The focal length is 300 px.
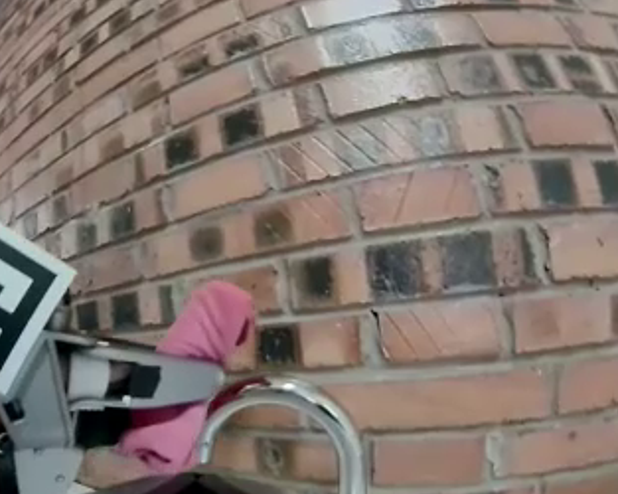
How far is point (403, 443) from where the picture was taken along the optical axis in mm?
259

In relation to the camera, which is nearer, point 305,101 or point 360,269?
point 360,269

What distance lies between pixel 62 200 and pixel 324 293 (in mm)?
417

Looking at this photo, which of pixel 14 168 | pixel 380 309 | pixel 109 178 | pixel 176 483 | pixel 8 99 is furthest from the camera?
pixel 8 99

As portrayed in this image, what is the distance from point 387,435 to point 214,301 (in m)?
0.217

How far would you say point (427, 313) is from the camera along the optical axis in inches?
10.99

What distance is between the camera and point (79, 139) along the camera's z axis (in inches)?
14.99

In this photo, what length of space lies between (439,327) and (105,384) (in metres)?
0.274

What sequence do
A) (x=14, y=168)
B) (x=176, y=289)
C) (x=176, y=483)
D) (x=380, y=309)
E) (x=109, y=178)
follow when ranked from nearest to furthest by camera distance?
1. (x=176, y=483)
2. (x=380, y=309)
3. (x=176, y=289)
4. (x=109, y=178)
5. (x=14, y=168)

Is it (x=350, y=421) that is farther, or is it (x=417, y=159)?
(x=417, y=159)

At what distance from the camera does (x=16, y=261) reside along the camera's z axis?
0.084 metres

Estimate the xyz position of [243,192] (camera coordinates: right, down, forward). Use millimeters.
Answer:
(-66, -59, 322)

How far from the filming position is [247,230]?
0.315 metres

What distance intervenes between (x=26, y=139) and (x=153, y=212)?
15.25 inches

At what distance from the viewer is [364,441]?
0.264 metres

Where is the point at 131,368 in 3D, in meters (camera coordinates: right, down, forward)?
(-0.089, 0.060, 0.124)

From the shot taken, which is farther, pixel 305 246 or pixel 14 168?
pixel 14 168

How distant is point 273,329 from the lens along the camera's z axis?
0.295 m

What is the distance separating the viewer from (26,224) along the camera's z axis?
381 millimetres

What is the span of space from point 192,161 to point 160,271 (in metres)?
0.137

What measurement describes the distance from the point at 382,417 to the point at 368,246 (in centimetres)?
16.2

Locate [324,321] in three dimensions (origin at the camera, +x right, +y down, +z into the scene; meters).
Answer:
(0.017, 0.069, 0.290)

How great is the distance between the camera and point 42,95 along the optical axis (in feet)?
1.390
